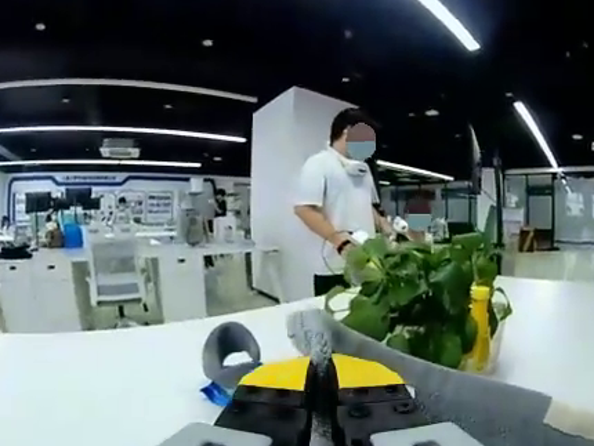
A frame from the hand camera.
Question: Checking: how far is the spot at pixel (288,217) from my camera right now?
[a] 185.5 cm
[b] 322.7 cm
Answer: b

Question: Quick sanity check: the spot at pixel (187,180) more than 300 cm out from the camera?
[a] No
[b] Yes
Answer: b

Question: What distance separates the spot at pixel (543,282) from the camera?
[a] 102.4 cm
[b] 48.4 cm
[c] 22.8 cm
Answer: a

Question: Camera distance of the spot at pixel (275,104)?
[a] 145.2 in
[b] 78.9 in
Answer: a

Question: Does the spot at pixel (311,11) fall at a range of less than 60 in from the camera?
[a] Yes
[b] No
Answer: b

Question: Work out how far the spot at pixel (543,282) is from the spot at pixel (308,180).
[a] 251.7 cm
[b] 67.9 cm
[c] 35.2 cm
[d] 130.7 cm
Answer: d

